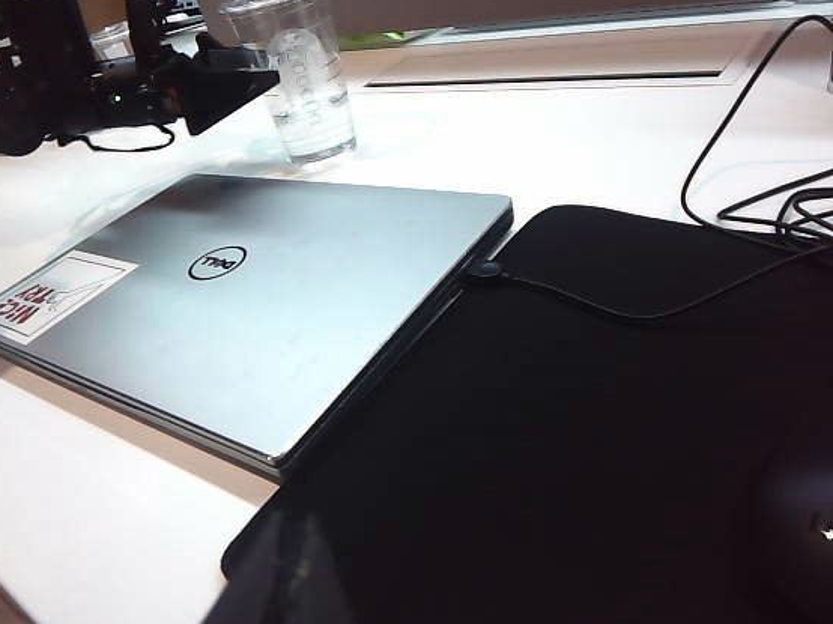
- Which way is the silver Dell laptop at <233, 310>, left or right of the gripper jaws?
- Left.
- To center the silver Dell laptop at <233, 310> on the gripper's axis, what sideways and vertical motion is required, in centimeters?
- Shift 6.9 cm left and 13.9 cm down.
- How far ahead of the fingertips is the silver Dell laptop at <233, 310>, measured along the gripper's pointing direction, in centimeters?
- I'd say 26.0 cm.
